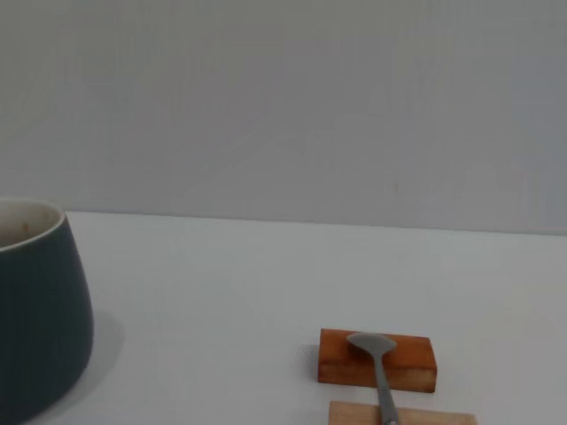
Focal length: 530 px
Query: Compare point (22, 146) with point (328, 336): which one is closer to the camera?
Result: point (328, 336)
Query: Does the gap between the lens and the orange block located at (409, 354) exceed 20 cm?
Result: yes
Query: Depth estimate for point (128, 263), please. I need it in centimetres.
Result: about 40.5 cm
